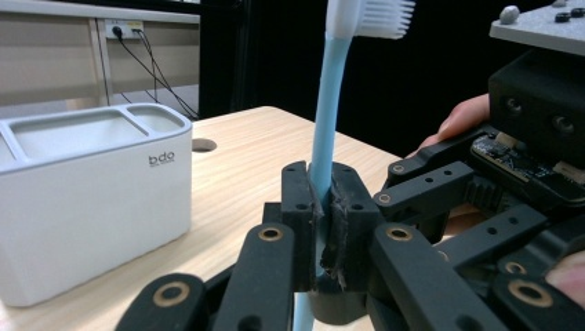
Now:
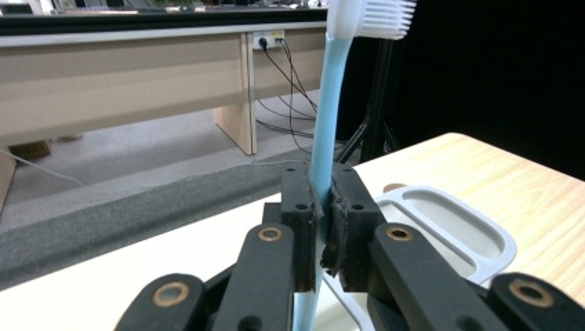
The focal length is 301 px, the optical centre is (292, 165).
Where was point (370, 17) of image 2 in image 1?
moved
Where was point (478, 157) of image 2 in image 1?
[278, 122]
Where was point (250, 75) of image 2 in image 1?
[105, 65]
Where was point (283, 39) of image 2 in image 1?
[141, 30]
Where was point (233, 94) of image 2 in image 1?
[86, 85]
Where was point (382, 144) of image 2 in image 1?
hidden
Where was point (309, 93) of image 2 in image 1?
[175, 89]
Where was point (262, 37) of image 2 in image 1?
[116, 26]
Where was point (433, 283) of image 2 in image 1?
on the gripper
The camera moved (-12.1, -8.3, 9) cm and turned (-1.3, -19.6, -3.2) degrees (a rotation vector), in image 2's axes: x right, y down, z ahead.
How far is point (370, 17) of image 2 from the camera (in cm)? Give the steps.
Match in image 1: it moved, so can't triangulate
Depth by eye ≈ 8.3 cm
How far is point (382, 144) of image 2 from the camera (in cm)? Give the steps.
Match in image 1: hidden, so can't triangulate
Depth by eye ≈ 147.2 cm
